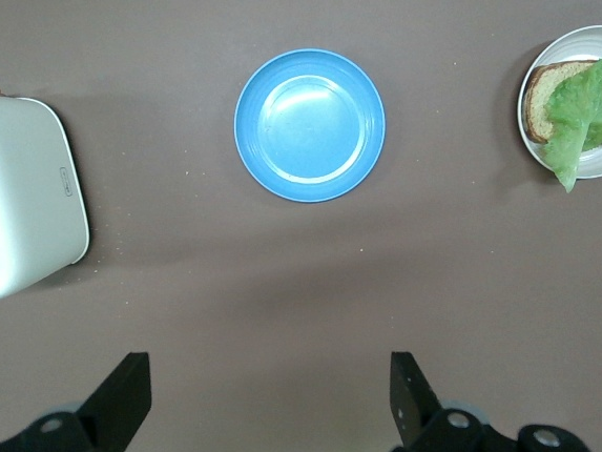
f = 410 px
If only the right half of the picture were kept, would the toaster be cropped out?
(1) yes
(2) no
(1) yes
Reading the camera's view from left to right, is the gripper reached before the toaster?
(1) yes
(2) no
(2) no
